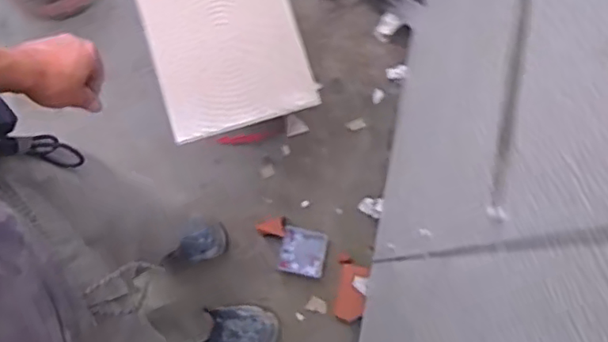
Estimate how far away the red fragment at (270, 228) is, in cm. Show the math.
Opposite edges: (255, 227), (284, 227)
Physical size ≈ 7.3 cm
Size in the image = 284 − 255 = 29 px
Focal length ≈ 590 px
Depth = focal length × physical size / size in the image = 590 × 7.3 / 29 = 148.5 cm
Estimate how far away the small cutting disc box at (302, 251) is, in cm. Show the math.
Opposite edges: (280, 247), (325, 257)
Physical size ≈ 11.7 cm
Size in the image = √((325 − 280)² + (257 − 247)²) = 46 px
Depth = focal length × physical size / size in the image = 590 × 11.7 / 46 = 150.1 cm
